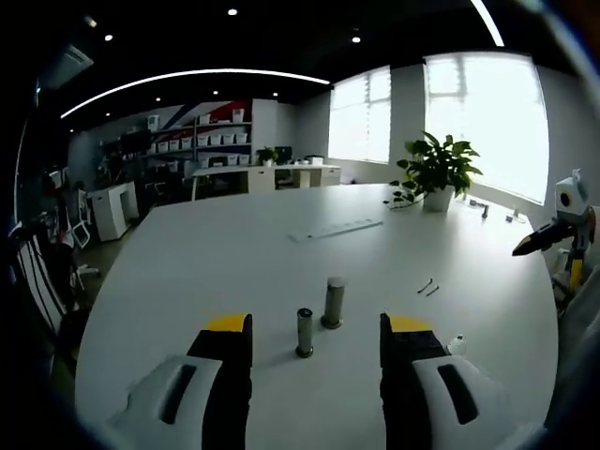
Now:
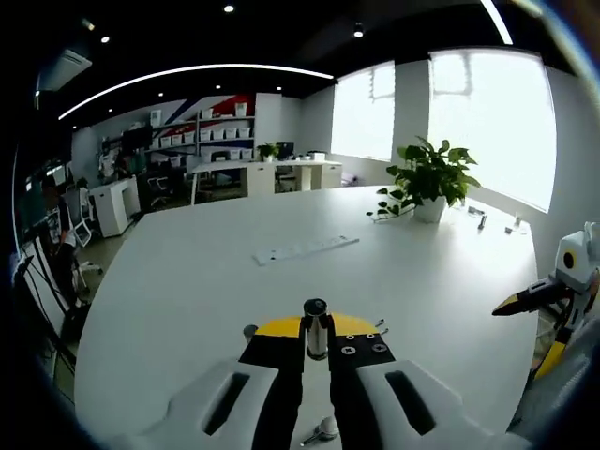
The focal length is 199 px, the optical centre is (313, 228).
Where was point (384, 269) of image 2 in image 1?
[413, 244]
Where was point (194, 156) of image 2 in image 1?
[191, 161]
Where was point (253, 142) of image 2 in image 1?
[250, 147]
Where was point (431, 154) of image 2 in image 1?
[437, 148]
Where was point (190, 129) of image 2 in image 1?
[188, 135]
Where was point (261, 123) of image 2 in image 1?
[257, 129]
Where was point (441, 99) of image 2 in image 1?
[436, 102]
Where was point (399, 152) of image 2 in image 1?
[407, 147]
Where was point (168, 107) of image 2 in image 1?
[165, 112]
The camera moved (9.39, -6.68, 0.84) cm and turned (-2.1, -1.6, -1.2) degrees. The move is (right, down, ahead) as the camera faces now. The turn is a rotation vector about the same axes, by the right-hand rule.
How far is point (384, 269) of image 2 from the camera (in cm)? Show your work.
In image 1: (413, 244)
Lens distortion: too large to triangulate
Depth ≈ 43.1 cm
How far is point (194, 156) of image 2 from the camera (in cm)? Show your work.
In image 1: (191, 161)
Lens distortion: too large to triangulate
Depth ≈ 388.1 cm
